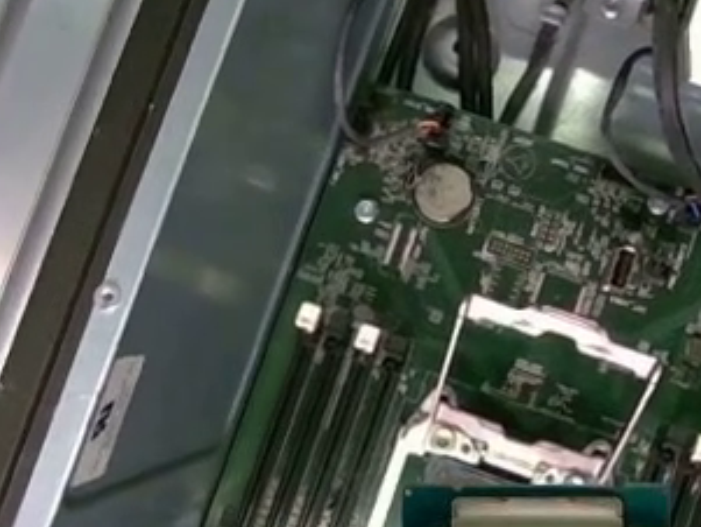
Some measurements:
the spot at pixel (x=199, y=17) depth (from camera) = 178 millimetres.
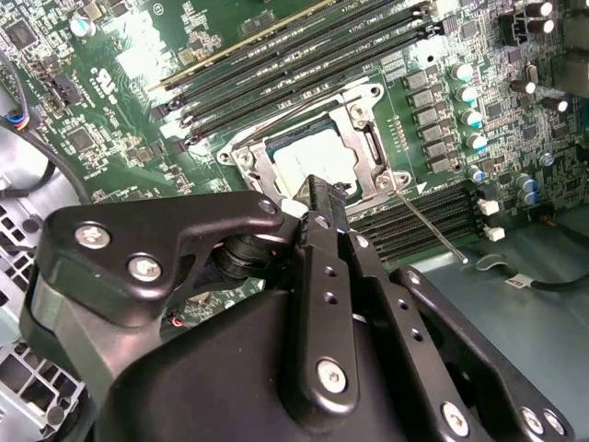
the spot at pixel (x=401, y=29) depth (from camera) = 182 millimetres.
